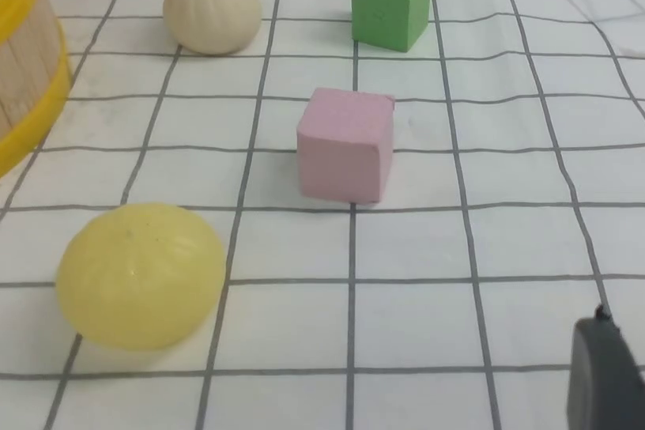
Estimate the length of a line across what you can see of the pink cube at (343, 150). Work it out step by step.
True size ≈ 4.7 cm
Edge pixels: (337, 200), (350, 92)
Size in pixels = sqrt((350 - 337)^2 + (200 - 92)^2) = 109 px
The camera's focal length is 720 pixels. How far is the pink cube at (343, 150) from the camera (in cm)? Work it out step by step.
Distance from the camera = focal length * true size / size in pixels = 720 * 4.7 / 109 = 31.0 cm
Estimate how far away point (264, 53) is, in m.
0.395
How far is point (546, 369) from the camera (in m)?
0.250
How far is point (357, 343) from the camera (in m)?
0.256
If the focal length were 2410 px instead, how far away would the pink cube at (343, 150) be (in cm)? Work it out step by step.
Distance from the camera = focal length * true size / size in pixels = 2410 * 4.7 / 109 = 103.9 cm
